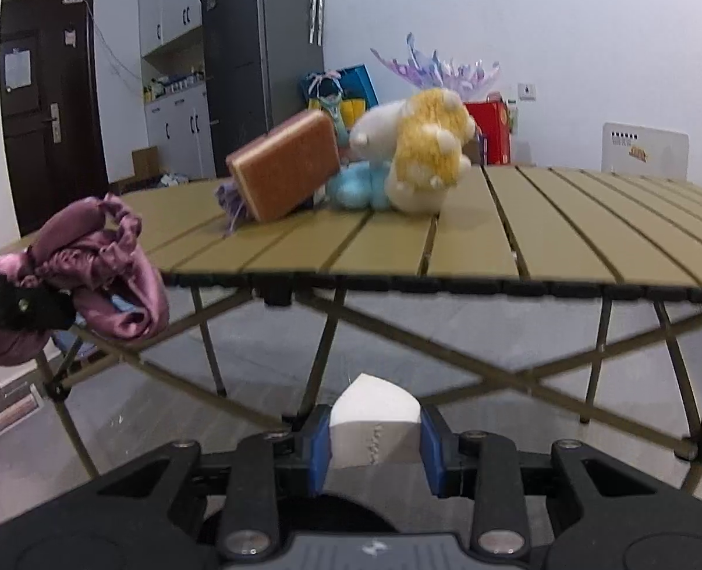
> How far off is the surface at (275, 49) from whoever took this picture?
~215.2 centimetres
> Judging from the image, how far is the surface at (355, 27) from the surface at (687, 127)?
~193.0 centimetres
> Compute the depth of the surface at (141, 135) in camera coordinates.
~334.0 centimetres
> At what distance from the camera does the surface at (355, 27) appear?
~230.5 centimetres
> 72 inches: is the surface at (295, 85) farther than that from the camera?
Yes
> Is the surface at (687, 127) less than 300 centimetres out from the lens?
Yes
